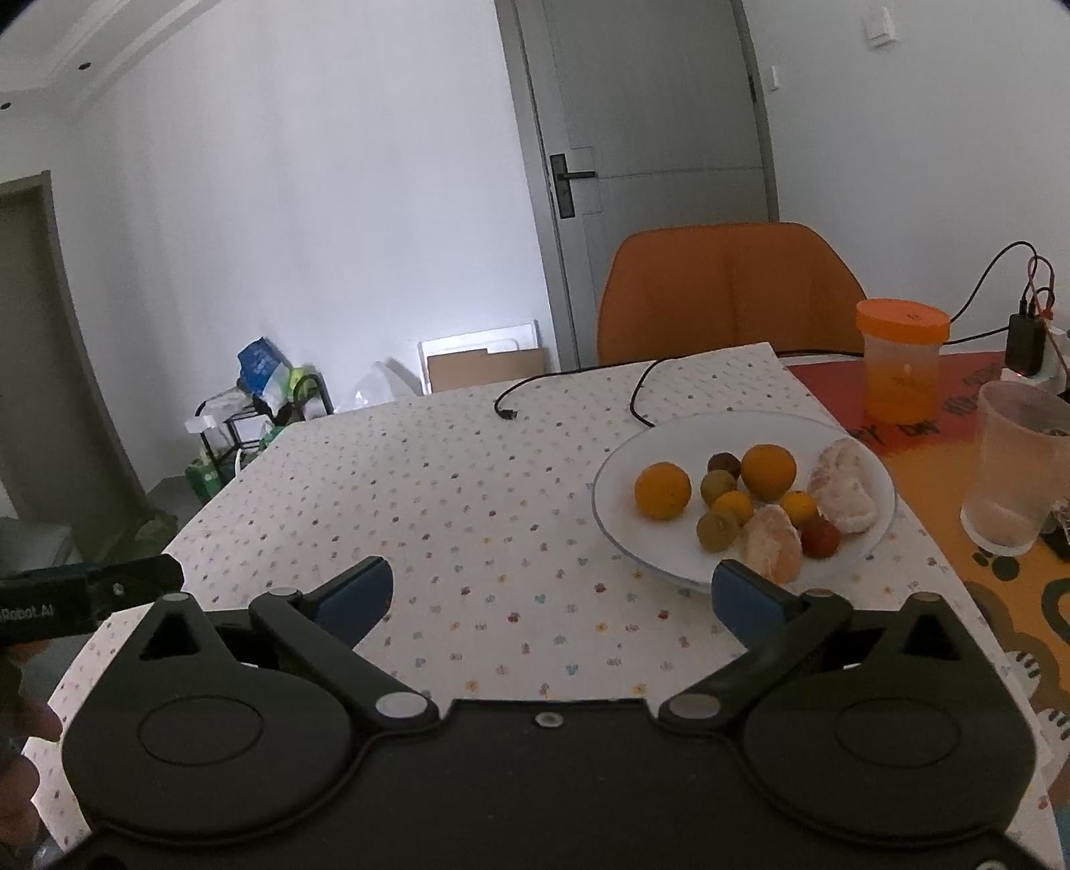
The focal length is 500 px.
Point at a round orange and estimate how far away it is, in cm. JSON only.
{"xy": [663, 487], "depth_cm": 33.3}
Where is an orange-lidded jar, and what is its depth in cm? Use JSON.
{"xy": [904, 333], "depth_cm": 36.1}
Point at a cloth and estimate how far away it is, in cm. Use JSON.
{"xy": [514, 599], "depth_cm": 30.7}
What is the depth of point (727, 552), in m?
0.300
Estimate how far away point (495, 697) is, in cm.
24.1
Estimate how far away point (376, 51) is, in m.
1.345
